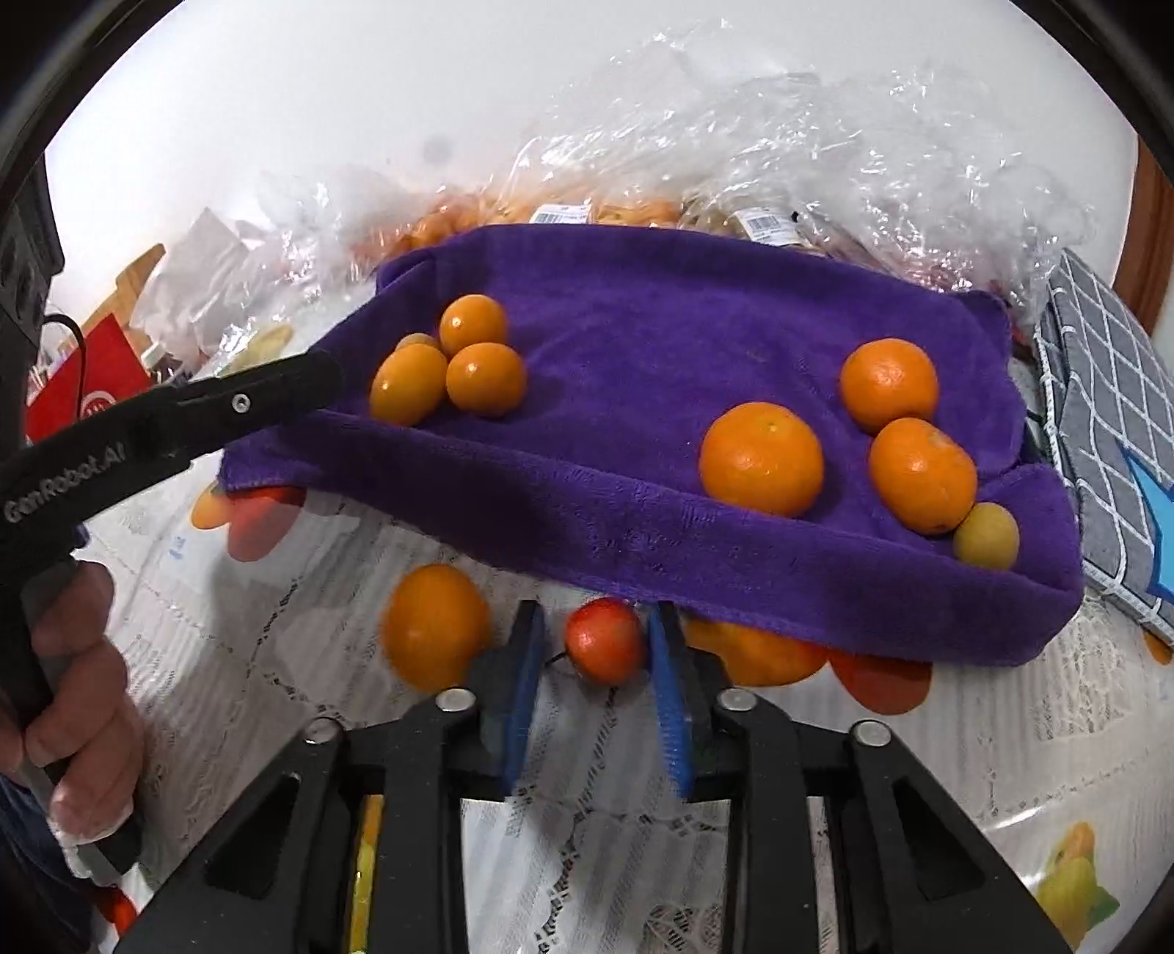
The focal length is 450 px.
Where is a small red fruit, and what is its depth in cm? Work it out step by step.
Pixel: (604, 640)
Opposite edges: (571, 661), (640, 626)
Span in pixels = √((640 - 571)² + (661 - 626)²) = 77 px
True span ≈ 1.9 cm
Depth = focal length × true span / span in pixels = 450 × 1.9 / 77 = 11.1 cm
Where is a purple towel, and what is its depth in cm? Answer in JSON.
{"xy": [660, 352], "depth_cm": 20.9}
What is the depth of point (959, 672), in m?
0.10
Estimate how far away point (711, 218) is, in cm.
26.7
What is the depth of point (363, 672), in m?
0.12
